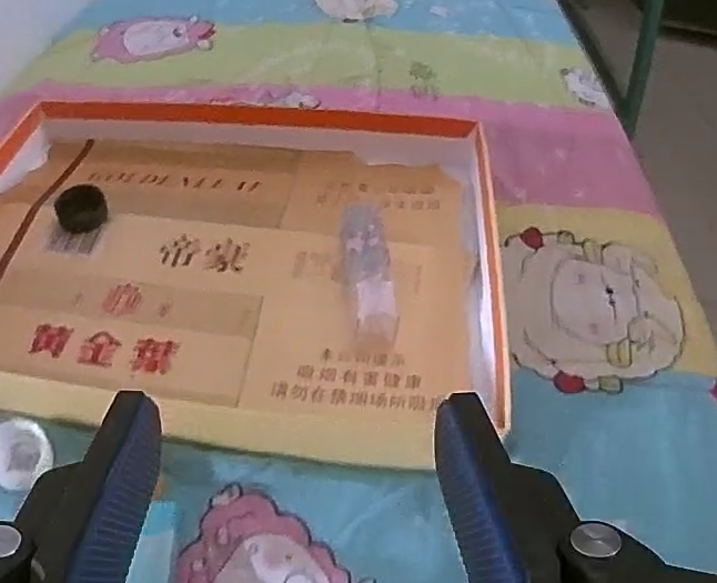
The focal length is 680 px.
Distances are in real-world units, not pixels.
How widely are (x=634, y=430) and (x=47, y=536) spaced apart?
272 millimetres

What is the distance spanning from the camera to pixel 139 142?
0.436 meters

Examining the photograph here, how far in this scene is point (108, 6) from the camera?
635 mm

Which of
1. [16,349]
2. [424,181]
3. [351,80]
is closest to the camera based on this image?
[16,349]

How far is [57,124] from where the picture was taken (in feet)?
1.410

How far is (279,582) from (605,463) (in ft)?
0.476

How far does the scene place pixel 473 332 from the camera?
328 mm

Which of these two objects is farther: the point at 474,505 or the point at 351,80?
the point at 351,80

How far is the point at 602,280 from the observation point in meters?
0.360

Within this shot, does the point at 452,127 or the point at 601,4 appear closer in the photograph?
the point at 452,127

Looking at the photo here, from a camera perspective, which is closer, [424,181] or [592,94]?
[424,181]

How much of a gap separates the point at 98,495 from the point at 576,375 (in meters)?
0.266

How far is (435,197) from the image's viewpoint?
1.317 ft

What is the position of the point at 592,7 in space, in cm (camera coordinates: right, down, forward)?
(78.4, -91.0, 201.9)

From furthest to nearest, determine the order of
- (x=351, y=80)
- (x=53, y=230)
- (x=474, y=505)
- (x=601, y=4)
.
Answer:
(x=601, y=4) > (x=351, y=80) > (x=53, y=230) > (x=474, y=505)

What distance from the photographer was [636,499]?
266 mm

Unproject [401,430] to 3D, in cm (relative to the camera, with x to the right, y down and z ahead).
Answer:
(1.6, 5.3, 25.6)

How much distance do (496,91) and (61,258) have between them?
34.2cm

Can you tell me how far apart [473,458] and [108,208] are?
1.052 ft

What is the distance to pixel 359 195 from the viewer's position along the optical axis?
15.78 inches

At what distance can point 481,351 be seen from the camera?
1.040 feet

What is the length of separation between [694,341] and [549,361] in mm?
85

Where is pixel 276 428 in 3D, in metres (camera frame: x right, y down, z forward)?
(-0.031, 0.053, 0.261)
